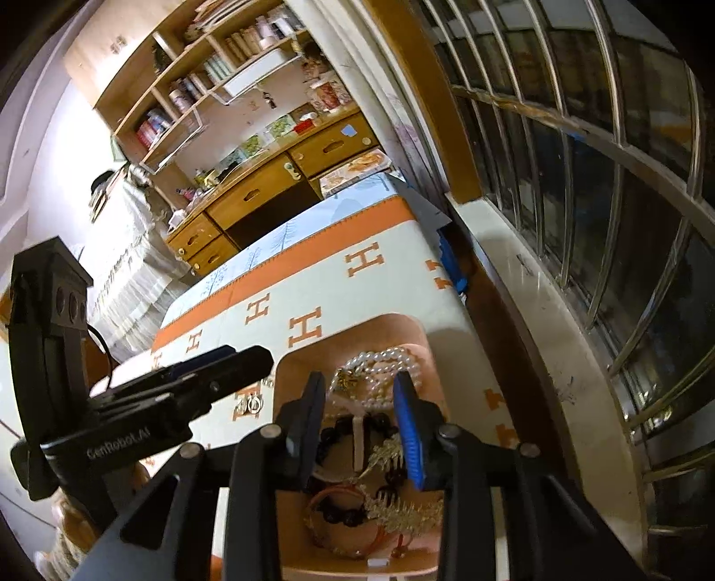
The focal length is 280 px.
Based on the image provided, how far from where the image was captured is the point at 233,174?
1187 millimetres

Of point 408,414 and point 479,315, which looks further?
point 479,315

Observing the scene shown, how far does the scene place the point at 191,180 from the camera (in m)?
1.39

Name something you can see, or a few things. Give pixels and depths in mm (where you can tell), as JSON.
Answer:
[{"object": "pearl necklace", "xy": [384, 362]}, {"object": "gold comb", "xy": [402, 514], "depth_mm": 129}, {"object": "red bangle", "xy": [322, 496]}, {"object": "stone sill", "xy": [536, 335], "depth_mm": 501}, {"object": "pink tray", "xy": [291, 371], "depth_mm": 228}]

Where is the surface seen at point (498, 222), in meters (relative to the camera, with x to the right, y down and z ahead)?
(0.432, -0.265, 0.744)

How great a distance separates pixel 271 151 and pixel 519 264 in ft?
3.46

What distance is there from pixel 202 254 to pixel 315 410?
1.45 metres

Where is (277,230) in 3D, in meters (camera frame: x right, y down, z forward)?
(-0.168, -0.158, 0.531)

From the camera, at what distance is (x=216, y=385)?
115 millimetres

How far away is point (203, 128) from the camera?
1.02 meters

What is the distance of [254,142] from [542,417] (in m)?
1.82

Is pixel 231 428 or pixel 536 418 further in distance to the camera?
pixel 536 418

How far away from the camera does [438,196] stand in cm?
110.7

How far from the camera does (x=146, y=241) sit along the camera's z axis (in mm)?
1154

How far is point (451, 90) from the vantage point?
557 mm

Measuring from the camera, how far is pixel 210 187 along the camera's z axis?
4.314 ft

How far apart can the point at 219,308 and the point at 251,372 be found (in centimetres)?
37.6

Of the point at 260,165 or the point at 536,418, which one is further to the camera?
the point at 260,165
